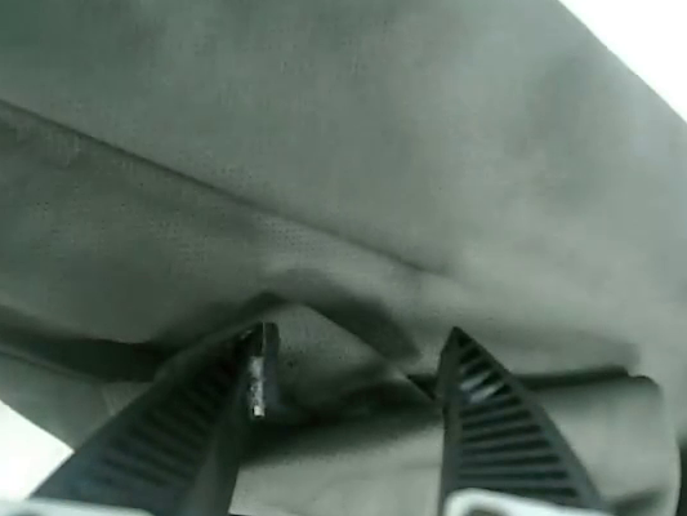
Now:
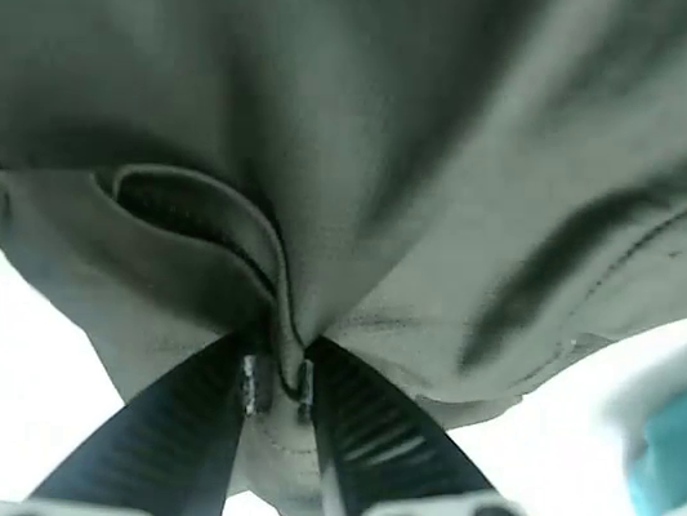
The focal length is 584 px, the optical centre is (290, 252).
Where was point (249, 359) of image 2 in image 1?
on the gripper
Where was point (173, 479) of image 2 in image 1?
on the gripper
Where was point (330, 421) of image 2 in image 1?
on the gripper
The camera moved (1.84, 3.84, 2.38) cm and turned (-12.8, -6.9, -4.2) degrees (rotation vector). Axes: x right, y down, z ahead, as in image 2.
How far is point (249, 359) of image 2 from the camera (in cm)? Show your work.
Match in image 1: it moves with the camera, so can't triangulate
Depth ≈ 12.5 cm
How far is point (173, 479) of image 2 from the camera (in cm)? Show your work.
Match in image 1: it moves with the camera, so can't triangulate
Depth ≈ 8.7 cm
